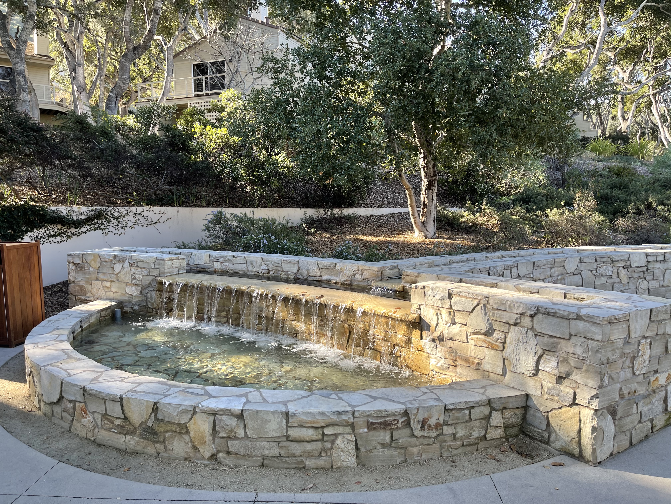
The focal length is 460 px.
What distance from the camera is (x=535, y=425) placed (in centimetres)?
346

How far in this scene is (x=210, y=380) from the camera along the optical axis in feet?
14.4

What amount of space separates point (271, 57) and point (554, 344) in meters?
8.76

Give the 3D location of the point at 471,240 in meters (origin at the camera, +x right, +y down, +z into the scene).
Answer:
(3.41, -0.29, 11.55)

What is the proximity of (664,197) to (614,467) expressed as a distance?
45.1ft

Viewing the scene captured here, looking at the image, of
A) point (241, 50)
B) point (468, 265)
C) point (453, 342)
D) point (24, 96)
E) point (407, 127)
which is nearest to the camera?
point (453, 342)

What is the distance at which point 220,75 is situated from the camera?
21547 mm

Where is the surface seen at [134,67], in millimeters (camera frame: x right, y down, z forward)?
(-9931, -9077, 22750)

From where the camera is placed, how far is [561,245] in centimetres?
1133

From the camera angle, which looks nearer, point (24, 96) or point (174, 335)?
point (174, 335)

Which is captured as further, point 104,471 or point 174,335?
point 174,335

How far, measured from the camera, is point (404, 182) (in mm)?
10828

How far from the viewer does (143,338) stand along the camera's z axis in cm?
577

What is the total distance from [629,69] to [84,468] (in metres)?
28.9

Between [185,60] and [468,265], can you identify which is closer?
[468,265]

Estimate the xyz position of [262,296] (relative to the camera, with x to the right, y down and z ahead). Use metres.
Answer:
(-0.97, 0.59, 6.10)

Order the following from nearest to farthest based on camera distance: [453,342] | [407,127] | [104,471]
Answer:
[104,471]
[453,342]
[407,127]

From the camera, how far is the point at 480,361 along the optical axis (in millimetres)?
3900

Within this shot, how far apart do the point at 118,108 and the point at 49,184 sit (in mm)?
6020

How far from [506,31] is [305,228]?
22.1 feet

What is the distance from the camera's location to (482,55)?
8.03 m

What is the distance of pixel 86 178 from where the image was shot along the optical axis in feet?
36.2

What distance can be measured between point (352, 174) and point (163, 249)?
393 cm
